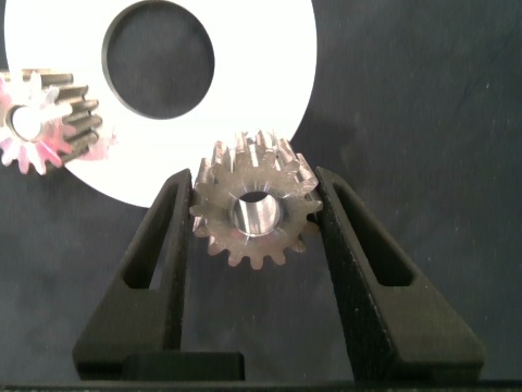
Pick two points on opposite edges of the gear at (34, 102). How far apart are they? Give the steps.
True size ≈ 3.5 cm
Edge pixels: (28, 70), (47, 160)
Size in pixels = sqrt((47 - 28)^2 + (160 - 70)^2) = 92 px
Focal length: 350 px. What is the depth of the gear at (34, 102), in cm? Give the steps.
Depth = focal length * true size / size in pixels = 350 * 3.5 / 92 = 13.3 cm
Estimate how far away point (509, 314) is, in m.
0.193
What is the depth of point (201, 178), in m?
0.108
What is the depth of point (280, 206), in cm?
10.7
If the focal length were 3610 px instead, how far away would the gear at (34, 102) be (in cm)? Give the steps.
Depth = focal length * true size / size in pixels = 3610 * 3.5 / 92 = 137.3 cm
